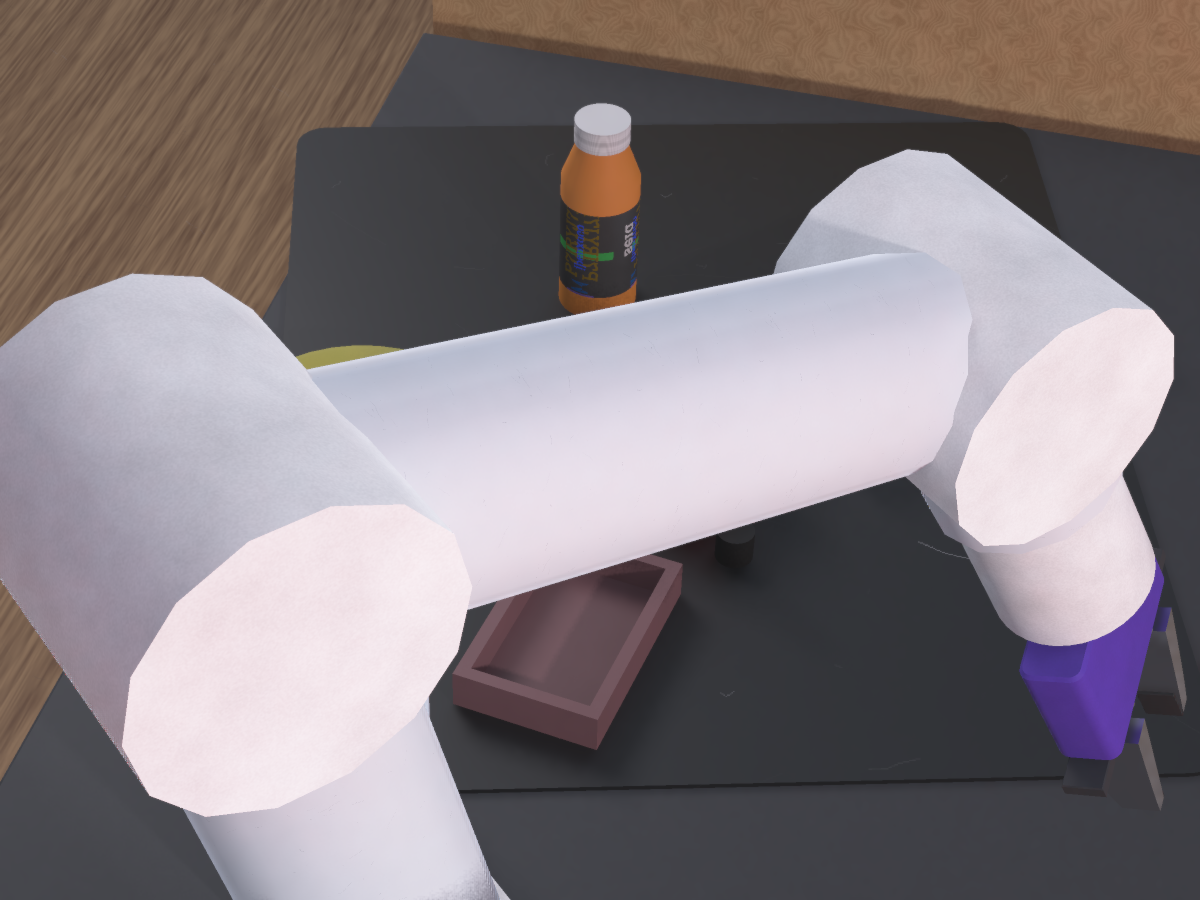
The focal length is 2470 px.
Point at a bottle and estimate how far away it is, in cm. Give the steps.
Location: (599, 213)
Opposite edges: (560, 208), (639, 209)
Span in pixels = √((639 - 560)² + (209 - 208)²) = 79 px
Real span ≈ 4.2 cm
Distance = focal length · real span / span in pixels = 2470 · 4.2 / 79 = 131.3 cm
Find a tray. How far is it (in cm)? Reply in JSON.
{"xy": [569, 649], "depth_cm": 117.3}
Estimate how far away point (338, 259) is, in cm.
140.0
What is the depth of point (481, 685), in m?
1.133
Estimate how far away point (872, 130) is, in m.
1.511
